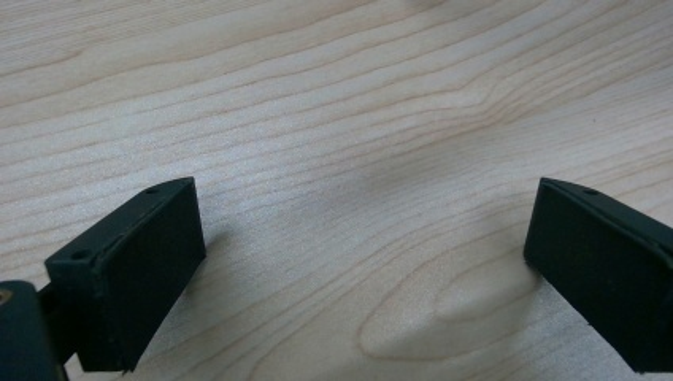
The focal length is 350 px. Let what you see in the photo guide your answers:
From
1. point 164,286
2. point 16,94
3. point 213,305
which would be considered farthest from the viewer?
point 16,94

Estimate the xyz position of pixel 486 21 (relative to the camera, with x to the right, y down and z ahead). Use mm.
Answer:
(59, -67, 135)

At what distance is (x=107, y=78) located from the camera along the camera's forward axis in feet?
0.399

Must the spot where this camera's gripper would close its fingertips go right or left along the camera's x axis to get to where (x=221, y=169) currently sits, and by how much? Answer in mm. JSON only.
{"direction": "left", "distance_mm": 46}

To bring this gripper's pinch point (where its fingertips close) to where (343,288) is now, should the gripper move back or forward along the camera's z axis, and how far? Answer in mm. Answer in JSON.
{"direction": "back", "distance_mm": 18}

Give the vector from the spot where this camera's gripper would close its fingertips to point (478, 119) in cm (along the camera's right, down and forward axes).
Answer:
(3.8, -2.6, 0.4)

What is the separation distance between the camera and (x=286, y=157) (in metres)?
0.109

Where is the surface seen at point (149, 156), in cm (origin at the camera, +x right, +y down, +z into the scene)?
(-5.9, -1.1, 10.9)

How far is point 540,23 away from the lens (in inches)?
5.33

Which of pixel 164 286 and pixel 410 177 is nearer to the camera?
pixel 164 286

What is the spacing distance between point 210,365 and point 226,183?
0.165 feet

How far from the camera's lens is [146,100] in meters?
0.118

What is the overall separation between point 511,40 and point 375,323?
4.57 inches

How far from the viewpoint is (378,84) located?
12.2cm

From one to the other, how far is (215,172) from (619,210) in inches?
4.00

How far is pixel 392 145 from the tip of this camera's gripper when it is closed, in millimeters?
19

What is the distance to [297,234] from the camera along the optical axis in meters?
0.099

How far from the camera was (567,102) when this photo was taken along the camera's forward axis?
0.119 metres

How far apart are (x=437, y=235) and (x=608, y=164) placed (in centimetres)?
6.3

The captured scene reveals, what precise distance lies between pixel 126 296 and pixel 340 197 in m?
0.061

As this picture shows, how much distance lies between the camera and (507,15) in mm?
137

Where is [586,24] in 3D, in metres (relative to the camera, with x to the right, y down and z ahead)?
(0.099, -0.066, 0.135)

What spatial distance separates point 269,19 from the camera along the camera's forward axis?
0.134 meters

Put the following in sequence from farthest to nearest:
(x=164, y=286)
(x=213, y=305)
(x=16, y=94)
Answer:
(x=16, y=94) → (x=213, y=305) → (x=164, y=286)

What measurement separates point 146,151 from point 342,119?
2.51 inches

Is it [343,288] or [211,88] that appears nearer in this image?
[343,288]

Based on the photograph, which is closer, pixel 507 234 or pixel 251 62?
pixel 507 234
